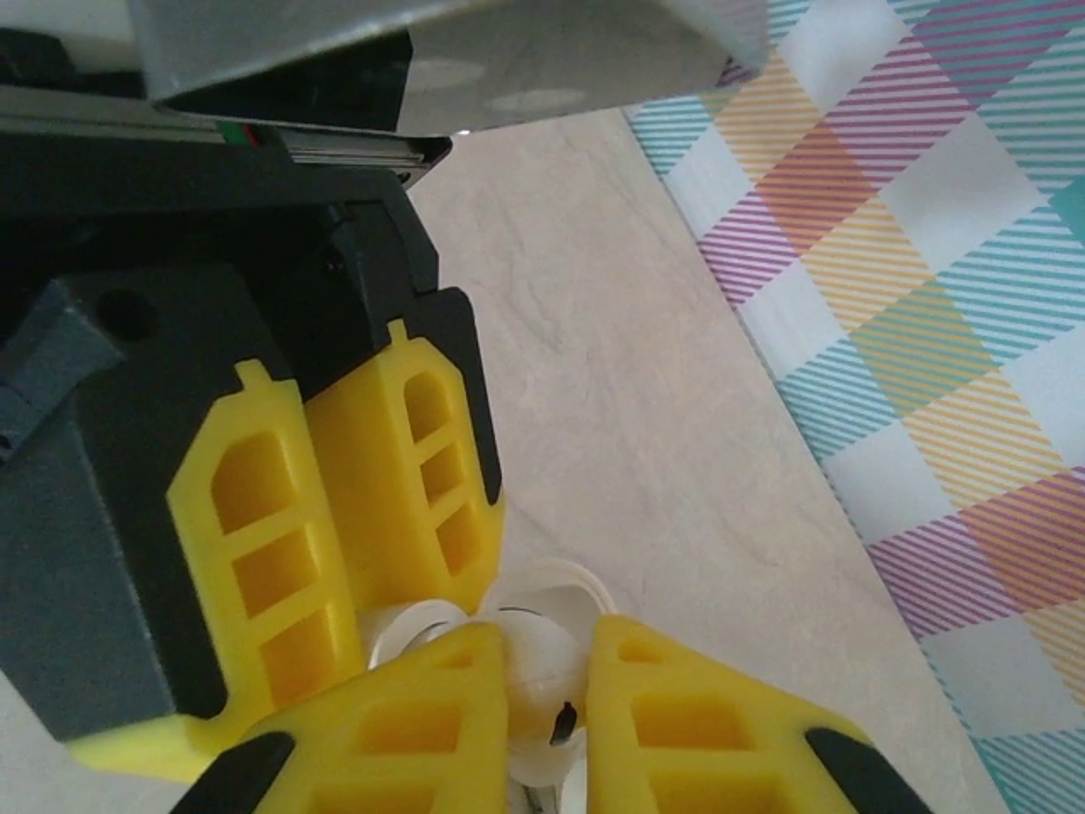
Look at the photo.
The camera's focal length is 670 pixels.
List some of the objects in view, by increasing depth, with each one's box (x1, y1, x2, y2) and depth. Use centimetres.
white plastic cup: [359, 600, 468, 670]; 9.4 cm
checkered tablecloth: [629, 0, 1085, 814]; 55.8 cm

